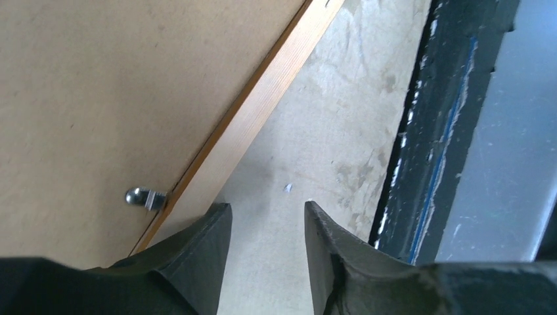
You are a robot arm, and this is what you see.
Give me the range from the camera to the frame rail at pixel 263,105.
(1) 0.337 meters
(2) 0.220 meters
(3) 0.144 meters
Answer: 3
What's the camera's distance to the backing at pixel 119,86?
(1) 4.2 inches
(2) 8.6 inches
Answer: 1
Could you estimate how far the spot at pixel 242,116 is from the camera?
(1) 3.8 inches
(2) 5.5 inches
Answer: 2
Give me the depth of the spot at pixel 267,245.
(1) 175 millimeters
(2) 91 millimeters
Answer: 1
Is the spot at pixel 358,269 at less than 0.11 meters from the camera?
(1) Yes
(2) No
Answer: 1
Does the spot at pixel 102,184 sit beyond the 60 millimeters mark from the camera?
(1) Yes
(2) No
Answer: 1
